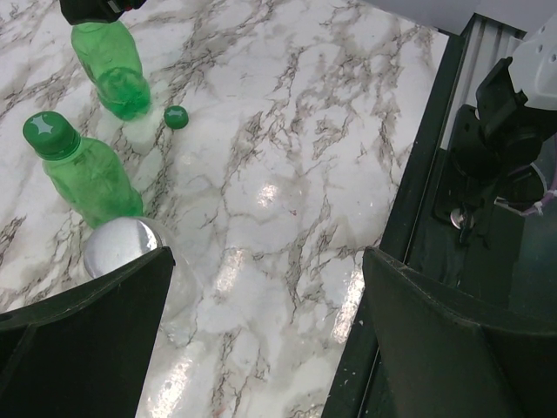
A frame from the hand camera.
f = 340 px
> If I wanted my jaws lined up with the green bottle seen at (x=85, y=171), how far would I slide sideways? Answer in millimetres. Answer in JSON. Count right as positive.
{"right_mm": -151}
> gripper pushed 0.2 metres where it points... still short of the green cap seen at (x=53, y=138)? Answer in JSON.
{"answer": false}
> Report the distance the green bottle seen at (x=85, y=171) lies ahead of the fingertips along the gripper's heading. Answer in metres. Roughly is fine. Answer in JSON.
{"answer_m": 0.12}
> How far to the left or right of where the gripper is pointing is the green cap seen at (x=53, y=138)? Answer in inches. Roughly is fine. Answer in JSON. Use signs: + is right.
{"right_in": -6}
